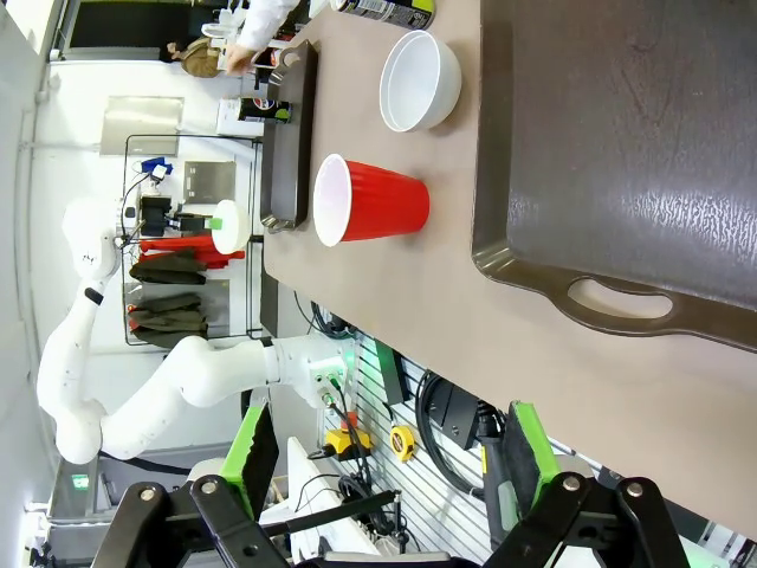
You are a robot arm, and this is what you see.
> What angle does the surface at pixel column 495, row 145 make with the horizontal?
65 degrees
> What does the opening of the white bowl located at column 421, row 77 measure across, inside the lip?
0.111 m
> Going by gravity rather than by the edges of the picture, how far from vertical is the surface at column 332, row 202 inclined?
84 degrees
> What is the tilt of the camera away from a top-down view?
61 degrees
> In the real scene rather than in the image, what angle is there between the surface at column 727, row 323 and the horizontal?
57 degrees
